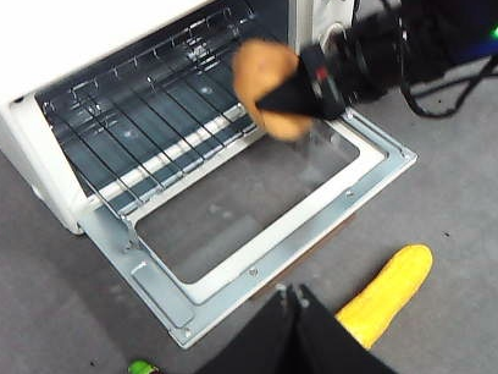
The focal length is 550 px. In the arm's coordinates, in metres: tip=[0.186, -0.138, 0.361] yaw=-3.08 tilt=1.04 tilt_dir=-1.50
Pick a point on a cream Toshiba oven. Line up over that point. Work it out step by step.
Cream Toshiba oven: pixel (84, 22)
Where the gripper would land: below the image
Gap right in the image ~ -0.157 m
Gap up in the image ~ 0.299 m
Image right, in the arm's axes = (cos(yaw), sin(yaw)) = (cos(-3.08), sin(-3.08)) = (-0.998, -0.062)
Image up, in the arm's axes = (-sin(yaw), cos(yaw)) = (0.062, -0.998)
Move = gap right * image right + gap up * image up = -0.157 * (-0.998, -0.062) + 0.299 * (0.062, -0.998) = (0.175, -0.289) m
Goal = tip + move = (0.186, -0.138) + (0.175, -0.289) = (0.361, -0.427) m
Distance to move = sqrt(0.175**2 + (-0.289)**2) = 0.338 m
Lined up before the move (within 0.02 m)? 0.338 >= 0.02, so no
